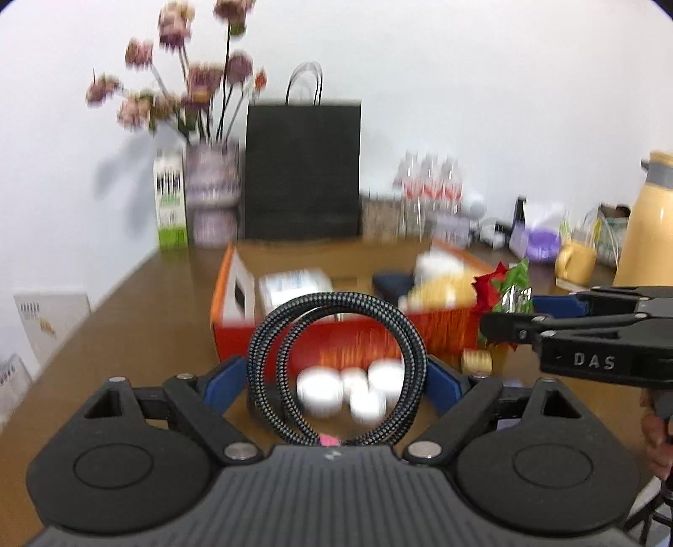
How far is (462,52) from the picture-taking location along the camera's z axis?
66.5 centimetres

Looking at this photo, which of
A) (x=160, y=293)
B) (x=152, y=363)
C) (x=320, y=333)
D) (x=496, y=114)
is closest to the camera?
(x=320, y=333)

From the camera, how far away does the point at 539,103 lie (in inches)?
29.25

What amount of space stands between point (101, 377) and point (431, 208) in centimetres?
76.8

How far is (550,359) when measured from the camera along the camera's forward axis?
119mm

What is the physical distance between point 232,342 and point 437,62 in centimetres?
86.2

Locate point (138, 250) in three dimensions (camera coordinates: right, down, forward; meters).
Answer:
(-0.549, -0.089, 0.759)

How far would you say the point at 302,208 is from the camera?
680 millimetres

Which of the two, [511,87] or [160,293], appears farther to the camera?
[511,87]

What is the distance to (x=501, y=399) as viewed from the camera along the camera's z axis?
0.278 feet

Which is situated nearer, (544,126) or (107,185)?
(107,185)

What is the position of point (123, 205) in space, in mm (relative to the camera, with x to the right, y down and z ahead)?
(-577, -210, 704)

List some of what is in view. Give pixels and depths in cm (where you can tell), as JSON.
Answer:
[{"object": "coiled braided cable", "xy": [337, 337]}, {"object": "wooden table", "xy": [126, 328], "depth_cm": 34.6}]

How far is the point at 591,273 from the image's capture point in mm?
522

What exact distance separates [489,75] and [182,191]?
35.67 inches

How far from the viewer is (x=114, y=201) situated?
0.696 m

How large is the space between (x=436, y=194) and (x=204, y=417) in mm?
809

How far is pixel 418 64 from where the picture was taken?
67.4cm
